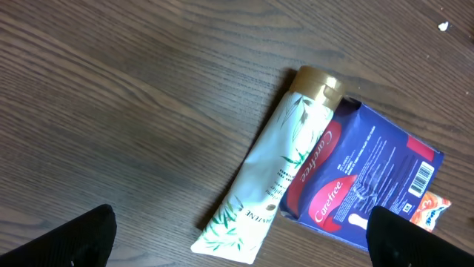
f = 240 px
**To move the view from the blue pack over to the tube, should the camera pan right or left?
Options: left | right**
left

**With the camera held level facing south, which way from centre lies the blue pack, west or east?
Options: west | east**
west

**In pixel coordinates where y counts downward from the top row, which of the blue pack or the tube has the smaller y value?
Options: the tube | the blue pack**
the blue pack

